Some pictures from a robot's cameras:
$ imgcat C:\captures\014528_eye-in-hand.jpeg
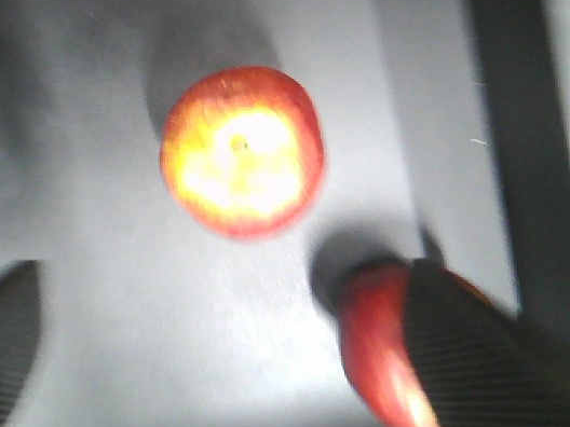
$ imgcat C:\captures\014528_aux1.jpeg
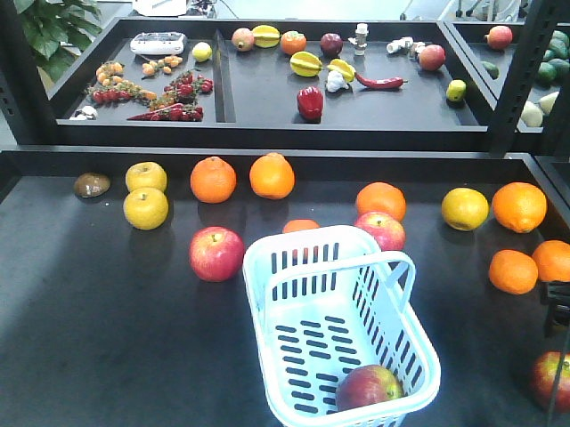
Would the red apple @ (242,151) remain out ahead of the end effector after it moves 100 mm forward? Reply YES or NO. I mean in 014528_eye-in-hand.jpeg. NO
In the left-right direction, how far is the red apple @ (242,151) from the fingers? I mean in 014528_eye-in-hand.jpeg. 4 mm to the right
